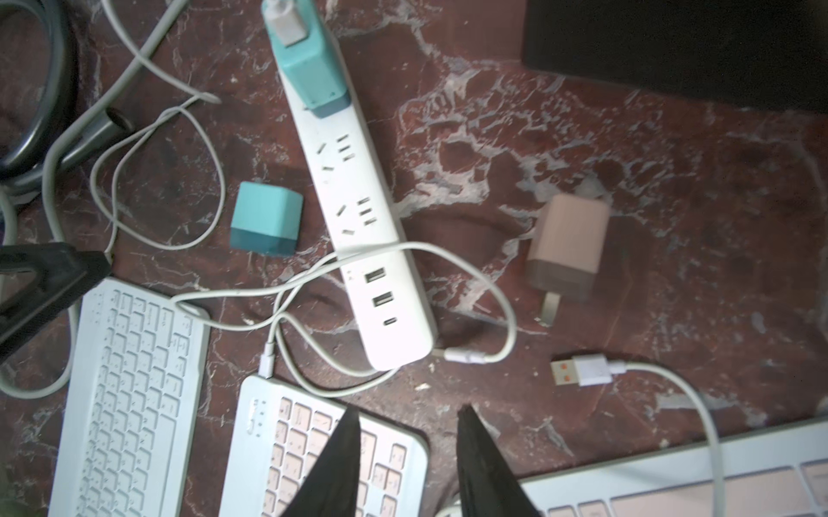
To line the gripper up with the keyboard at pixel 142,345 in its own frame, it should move 23.3 centimeters to the left and 9.3 centimeters down.
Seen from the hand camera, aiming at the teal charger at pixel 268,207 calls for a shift up.
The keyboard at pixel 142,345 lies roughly 28.3 centimeters from the fingertips.
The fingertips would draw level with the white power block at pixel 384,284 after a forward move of 8.4 centimeters.
